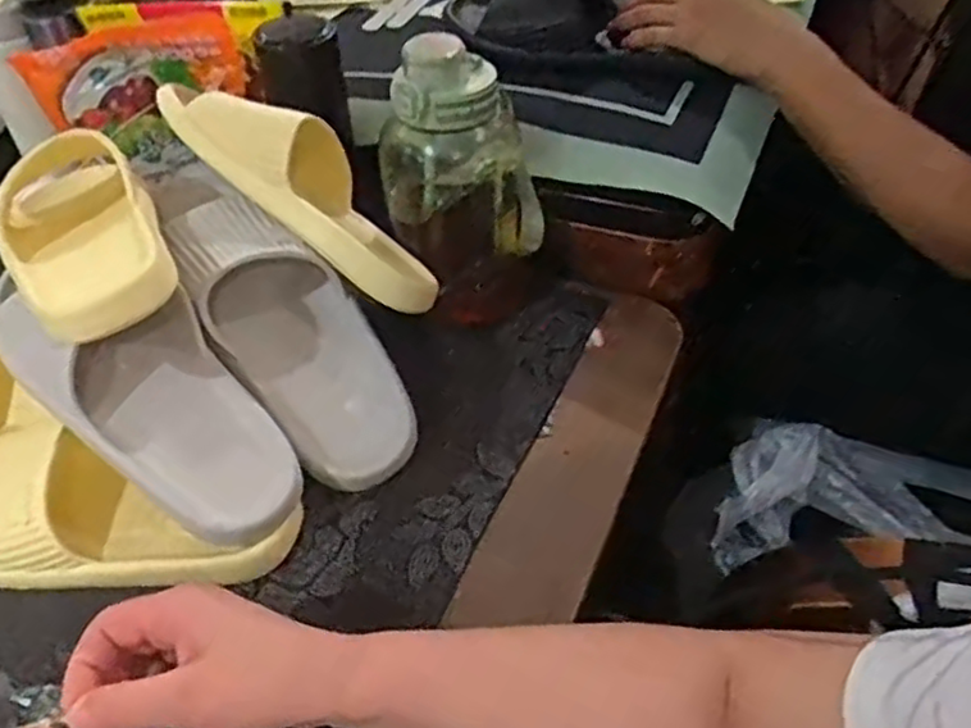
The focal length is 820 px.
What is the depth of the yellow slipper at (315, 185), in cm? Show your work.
Opposite edges: (164, 84), (433, 306)
Real size parallel to the image plane ≈ 25.2 cm
Size in pixels = √((433 - 164)² + (306 - 84)²) = 349 px
Distance = focal length × real size / size in pixels = 820 × 25.2 / 349 = 59.2 cm
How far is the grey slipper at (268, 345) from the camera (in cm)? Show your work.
Opposite edges: (180, 168), (386, 479)
Real size parallel to the image plane ≈ 26.1 cm
Size in pixels = √((386 - 180)² + (479 - 168)²) = 373 px
Distance = focal length × real size / size in pixels = 820 × 26.1 / 373 = 57.4 cm
